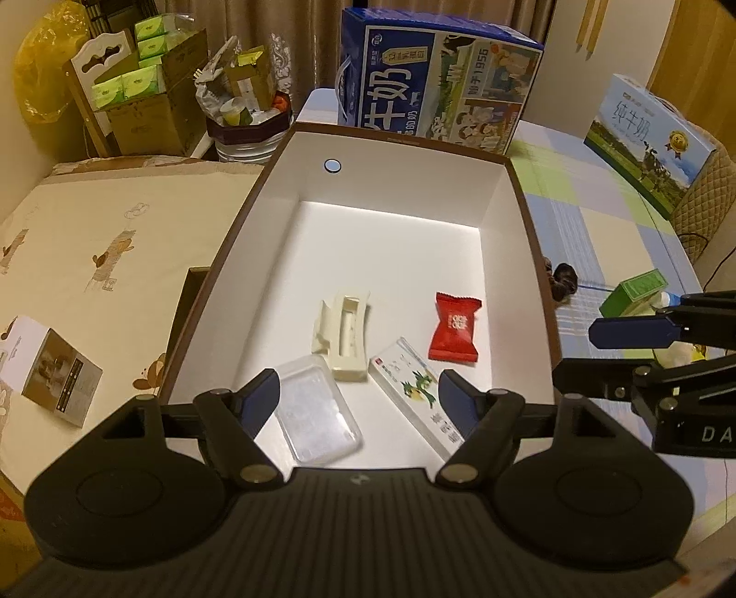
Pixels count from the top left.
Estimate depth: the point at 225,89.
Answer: Around 0.89 metres.
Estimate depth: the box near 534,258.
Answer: Around 0.25 metres.
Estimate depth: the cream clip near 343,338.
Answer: Around 0.29 metres.
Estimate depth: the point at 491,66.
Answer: Around 0.36 metres.
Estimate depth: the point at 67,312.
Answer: Around 0.58 metres.
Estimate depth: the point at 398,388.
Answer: Around 0.26 metres.
